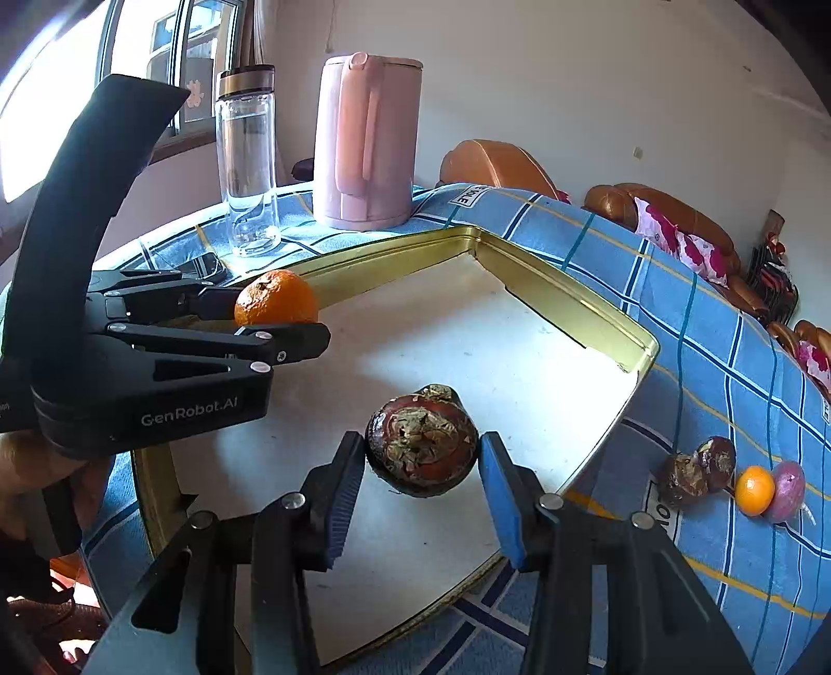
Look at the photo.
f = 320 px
(1) Which side of the image centre is crowded by the mandarin at (276,304), left or right?
Solution: left
(2) Sweeping across the image from its left edge, which of the mandarin at (276,304) or the dark brown chestnut-like fruit at (421,439) would the gripper draw level with first?
Solution: the mandarin
